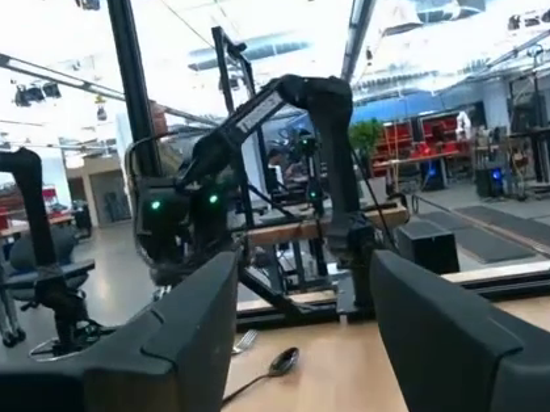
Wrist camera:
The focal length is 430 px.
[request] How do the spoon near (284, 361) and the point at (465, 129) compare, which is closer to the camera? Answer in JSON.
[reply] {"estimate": "spoon near (284, 361)"}
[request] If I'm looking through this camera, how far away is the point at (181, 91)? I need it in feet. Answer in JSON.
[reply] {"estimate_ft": 16.5}
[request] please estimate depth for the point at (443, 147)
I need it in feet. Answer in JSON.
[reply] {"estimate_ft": 18.0}
